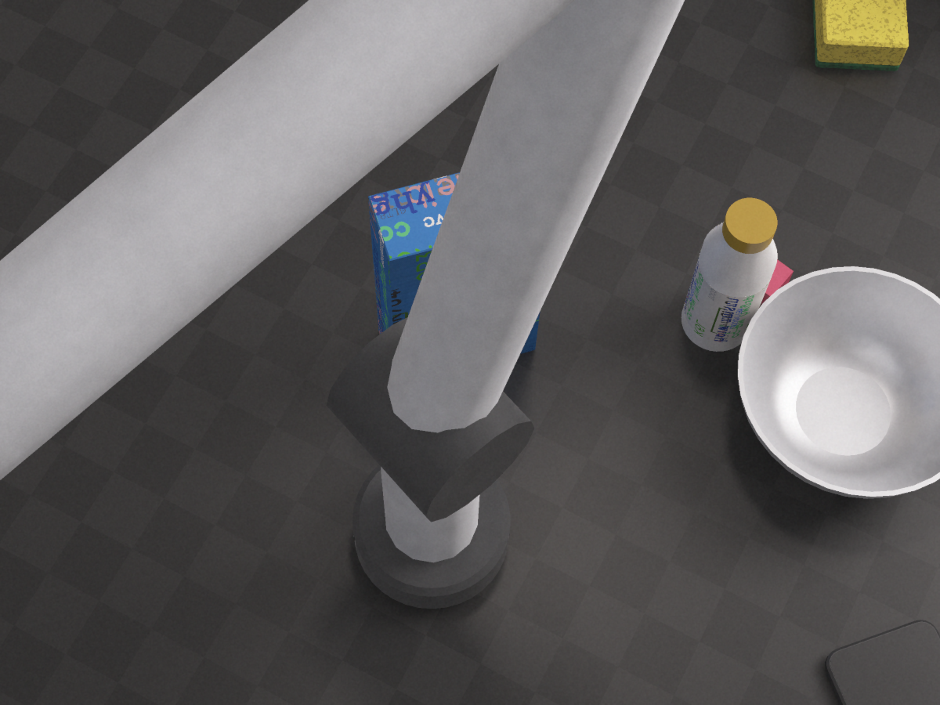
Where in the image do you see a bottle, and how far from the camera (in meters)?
(731, 276), 1.001 meters

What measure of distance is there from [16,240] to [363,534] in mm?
319

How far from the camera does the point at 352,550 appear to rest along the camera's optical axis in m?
1.035

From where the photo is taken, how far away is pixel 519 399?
1077mm

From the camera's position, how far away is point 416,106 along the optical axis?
54.5 centimetres

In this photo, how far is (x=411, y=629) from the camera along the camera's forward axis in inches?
39.98

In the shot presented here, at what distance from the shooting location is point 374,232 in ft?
3.105

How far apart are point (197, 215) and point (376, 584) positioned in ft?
1.693

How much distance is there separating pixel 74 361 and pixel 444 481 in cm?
30.0

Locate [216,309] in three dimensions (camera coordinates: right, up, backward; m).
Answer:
(-0.165, 0.028, -1.098)

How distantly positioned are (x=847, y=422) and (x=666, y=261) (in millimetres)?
159

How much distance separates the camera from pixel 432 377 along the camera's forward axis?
78.6cm

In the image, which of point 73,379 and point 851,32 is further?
point 851,32

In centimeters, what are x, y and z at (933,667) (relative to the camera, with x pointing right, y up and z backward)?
(27.5, -18.7, -100.3)

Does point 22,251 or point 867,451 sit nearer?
point 22,251

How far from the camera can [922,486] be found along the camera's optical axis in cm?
99.7

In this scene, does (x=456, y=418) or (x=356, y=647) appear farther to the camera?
(x=356, y=647)

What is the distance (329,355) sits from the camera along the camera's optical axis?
1087 millimetres
